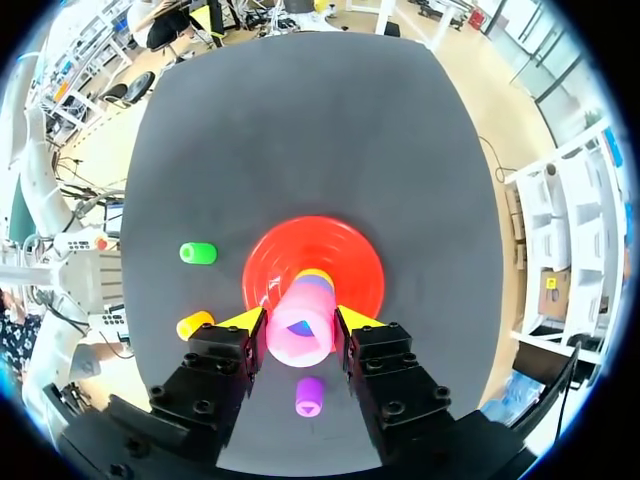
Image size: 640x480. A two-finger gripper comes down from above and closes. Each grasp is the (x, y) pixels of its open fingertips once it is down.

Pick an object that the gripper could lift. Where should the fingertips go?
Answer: [[201, 271], [202, 235]]

